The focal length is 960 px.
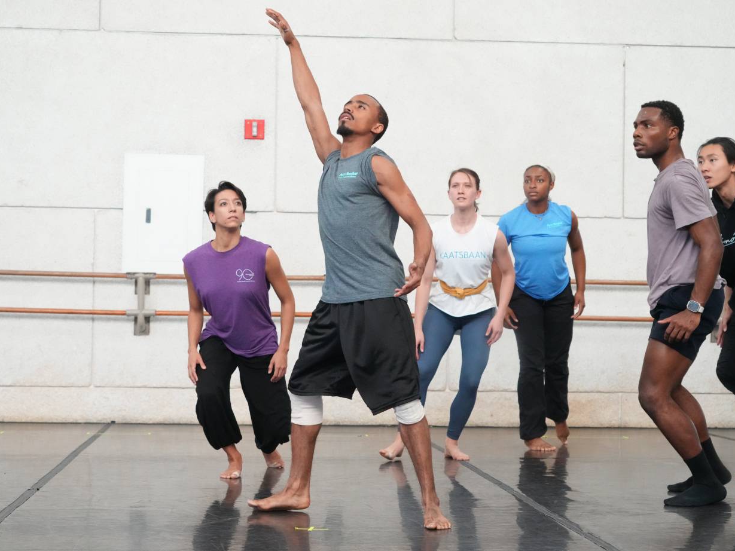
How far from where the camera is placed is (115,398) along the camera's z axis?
296 inches

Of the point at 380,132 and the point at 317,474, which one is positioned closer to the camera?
the point at 380,132

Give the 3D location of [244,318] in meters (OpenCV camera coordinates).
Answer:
(-0.62, 0.22, 4.87)

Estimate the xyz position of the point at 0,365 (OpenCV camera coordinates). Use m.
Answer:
(-2.84, 0.70, 7.45)

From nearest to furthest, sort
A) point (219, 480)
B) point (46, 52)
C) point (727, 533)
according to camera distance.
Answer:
point (727, 533)
point (219, 480)
point (46, 52)

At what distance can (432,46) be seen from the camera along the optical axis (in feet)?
25.2

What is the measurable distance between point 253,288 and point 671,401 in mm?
2058

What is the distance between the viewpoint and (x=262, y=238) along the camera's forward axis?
764 cm

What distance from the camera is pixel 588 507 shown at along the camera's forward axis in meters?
4.21

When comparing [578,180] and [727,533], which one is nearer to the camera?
[727,533]

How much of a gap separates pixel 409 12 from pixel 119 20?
7.52 ft

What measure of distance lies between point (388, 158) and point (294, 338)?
4.00 metres

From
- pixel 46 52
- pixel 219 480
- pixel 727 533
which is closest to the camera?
pixel 727 533

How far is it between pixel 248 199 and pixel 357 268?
3.96 m

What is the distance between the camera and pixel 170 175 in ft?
24.8

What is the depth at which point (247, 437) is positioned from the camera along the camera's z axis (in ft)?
22.5

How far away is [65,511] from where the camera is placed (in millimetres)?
3964

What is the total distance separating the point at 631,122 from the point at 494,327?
9.90ft

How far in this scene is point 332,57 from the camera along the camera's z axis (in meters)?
7.65

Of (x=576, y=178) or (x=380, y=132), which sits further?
(x=576, y=178)

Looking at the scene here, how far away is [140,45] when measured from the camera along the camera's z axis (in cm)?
758

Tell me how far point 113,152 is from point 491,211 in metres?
3.04

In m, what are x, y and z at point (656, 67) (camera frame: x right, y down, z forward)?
(2.35, -1.69, 7.80)
